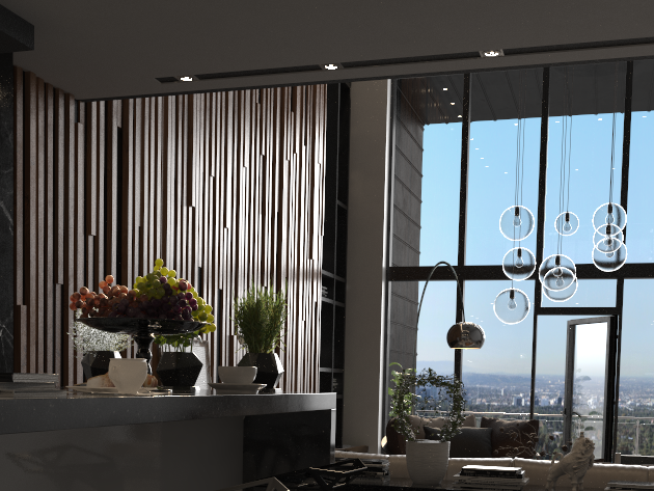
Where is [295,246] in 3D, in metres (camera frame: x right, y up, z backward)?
(-0.28, -0.02, -8.34)

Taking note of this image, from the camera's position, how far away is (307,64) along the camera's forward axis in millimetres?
4477

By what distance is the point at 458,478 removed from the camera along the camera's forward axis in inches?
165

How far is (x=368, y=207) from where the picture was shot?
10607 millimetres

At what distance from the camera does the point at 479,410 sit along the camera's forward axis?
10.2 m

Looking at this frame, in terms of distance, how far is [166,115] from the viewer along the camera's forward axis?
6048mm

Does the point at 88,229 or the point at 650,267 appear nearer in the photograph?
the point at 88,229

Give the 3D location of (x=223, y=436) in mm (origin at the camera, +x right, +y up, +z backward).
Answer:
(-317, -576, -2731)

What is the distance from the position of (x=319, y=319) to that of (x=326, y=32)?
5.18 metres

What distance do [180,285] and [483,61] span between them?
238 cm

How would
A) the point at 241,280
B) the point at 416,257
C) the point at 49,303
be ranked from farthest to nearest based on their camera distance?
1. the point at 416,257
2. the point at 241,280
3. the point at 49,303

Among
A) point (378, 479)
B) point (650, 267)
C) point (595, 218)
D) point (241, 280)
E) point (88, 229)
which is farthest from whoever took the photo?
point (650, 267)

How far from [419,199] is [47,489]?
9083 mm

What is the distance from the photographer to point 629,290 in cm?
989

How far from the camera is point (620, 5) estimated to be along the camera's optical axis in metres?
3.75

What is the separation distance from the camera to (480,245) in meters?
10.4

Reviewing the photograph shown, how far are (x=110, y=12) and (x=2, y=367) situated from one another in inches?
62.0

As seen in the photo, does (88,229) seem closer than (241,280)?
Yes

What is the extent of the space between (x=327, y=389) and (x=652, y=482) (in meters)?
5.92

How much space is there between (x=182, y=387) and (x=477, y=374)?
307 inches

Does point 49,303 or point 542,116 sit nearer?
point 49,303

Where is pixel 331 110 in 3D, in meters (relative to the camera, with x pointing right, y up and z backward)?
(0.05, 1.42, -10.38)

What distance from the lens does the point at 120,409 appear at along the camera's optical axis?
1586 millimetres
